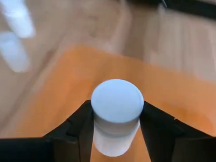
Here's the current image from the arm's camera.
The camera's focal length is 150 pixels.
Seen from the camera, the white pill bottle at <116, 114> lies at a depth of 8.8 centimetres.
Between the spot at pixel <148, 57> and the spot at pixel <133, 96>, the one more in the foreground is the spot at pixel <133, 96>.
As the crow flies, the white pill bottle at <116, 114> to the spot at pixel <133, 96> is 1.7 centimetres.
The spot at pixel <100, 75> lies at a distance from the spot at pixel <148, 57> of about 11.7 centimetres.
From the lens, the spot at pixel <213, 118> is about 23.4 centimetres away.
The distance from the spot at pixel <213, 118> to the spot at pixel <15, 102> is 30.8 centimetres.
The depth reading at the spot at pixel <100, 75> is 23.7 centimetres.
